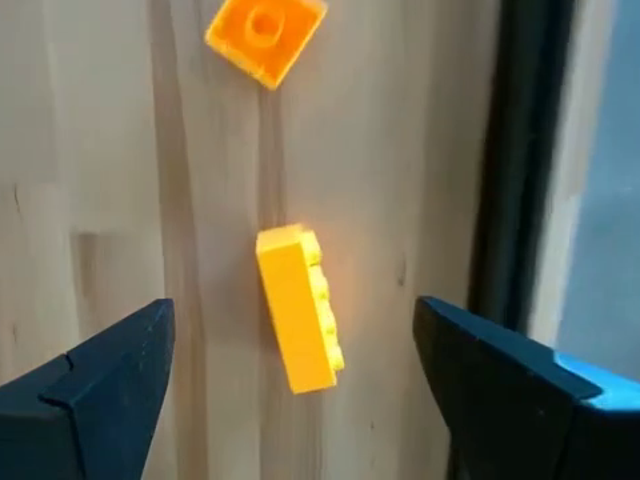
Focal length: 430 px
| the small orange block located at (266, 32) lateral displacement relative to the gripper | Left 0.7 cm. |
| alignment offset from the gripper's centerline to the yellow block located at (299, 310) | Right 0.6 cm; down 2.8 cm. |
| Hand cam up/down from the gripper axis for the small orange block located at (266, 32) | Up. |
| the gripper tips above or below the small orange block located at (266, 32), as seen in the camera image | Below. |
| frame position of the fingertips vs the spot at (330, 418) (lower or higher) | Higher. |
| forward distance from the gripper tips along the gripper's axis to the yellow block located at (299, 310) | 5.2 cm. |
